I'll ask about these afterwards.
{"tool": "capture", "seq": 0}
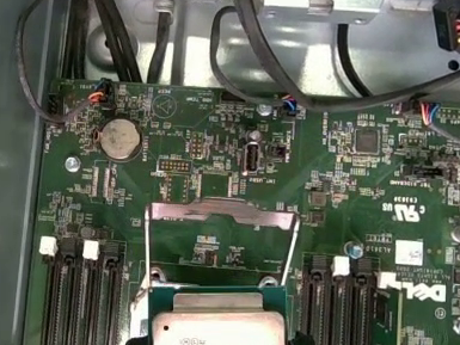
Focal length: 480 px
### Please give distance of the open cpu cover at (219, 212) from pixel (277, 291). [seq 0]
approximately 0.076 meters

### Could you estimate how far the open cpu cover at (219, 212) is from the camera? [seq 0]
approximately 0.231 meters

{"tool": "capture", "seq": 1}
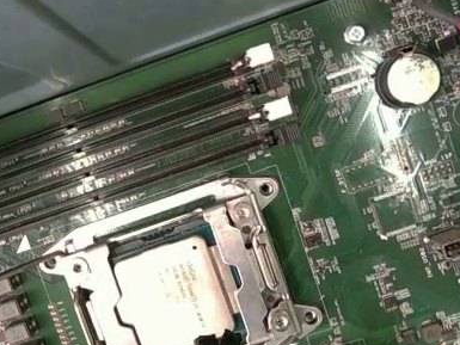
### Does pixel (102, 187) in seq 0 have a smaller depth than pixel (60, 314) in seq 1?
no

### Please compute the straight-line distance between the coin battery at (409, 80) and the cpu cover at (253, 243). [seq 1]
approximately 0.086 meters

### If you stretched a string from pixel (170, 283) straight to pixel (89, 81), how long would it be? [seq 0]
approximately 0.109 meters

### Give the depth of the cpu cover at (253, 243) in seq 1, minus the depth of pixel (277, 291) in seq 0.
0.029 meters

